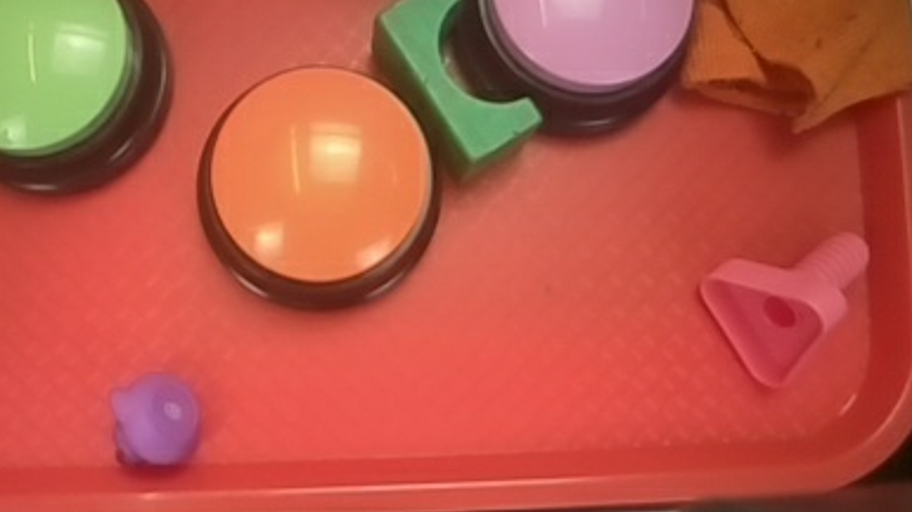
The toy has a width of 29 mm.
